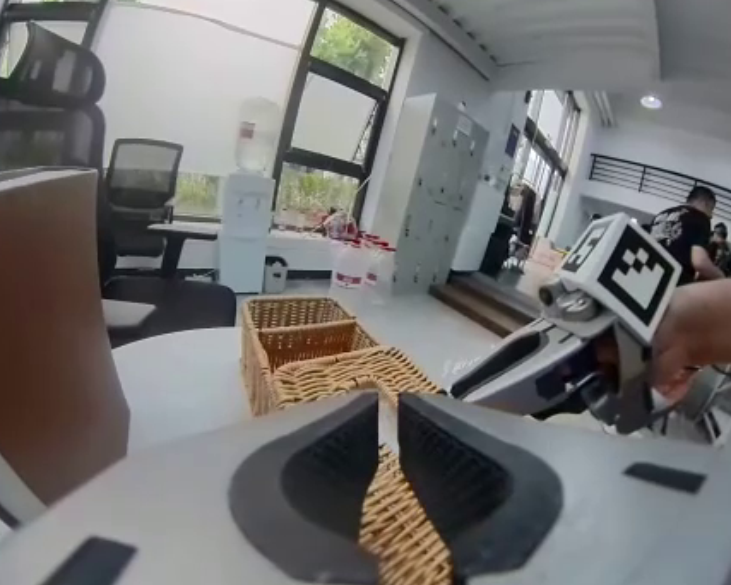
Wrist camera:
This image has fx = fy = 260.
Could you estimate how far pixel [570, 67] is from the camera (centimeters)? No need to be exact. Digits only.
156

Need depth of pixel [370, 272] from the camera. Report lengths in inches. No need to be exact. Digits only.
84

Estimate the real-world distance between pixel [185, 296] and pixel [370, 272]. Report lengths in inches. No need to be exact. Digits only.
60

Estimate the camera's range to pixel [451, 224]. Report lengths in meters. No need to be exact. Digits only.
2.51

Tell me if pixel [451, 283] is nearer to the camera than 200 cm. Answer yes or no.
No

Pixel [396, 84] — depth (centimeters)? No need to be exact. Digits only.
211

